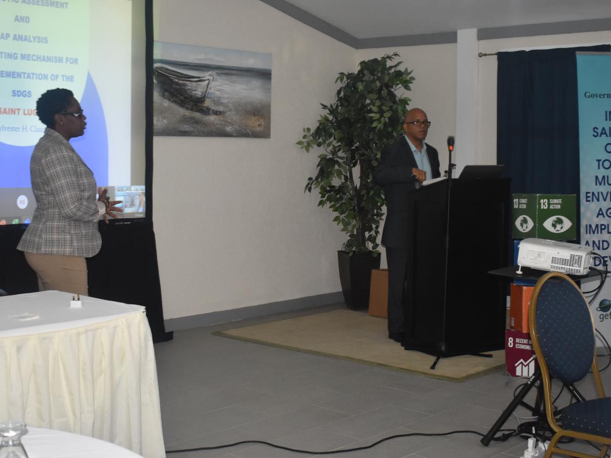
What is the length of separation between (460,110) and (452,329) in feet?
8.80

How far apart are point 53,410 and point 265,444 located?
4.41ft

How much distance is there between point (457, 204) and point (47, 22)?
301 cm

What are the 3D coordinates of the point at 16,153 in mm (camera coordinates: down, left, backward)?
(-496, 1907, -5233)

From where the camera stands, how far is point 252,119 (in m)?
6.87

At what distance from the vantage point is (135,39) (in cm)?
588

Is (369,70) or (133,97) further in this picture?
(369,70)

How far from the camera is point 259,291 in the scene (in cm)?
712

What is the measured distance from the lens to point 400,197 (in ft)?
19.2

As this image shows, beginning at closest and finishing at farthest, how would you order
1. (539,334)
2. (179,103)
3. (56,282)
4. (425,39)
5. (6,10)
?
(539,334) → (56,282) → (6,10) → (179,103) → (425,39)

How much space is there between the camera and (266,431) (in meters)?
4.09

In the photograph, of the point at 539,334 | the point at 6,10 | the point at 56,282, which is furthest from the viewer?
the point at 6,10

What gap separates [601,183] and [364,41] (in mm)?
3126

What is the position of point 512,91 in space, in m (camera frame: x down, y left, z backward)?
(-1.19, -1.79, -6.87)

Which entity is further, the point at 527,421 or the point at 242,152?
the point at 242,152

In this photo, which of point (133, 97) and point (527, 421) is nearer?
point (527, 421)

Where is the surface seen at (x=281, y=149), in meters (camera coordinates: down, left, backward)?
(-0.72, 0.21, -7.22)

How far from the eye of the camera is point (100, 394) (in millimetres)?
2948

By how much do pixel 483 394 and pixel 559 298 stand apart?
67.2 inches

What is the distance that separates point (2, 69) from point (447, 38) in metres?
4.07

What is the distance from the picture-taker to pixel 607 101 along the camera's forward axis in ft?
18.8

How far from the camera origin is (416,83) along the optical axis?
770 centimetres

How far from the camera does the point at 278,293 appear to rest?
730 cm
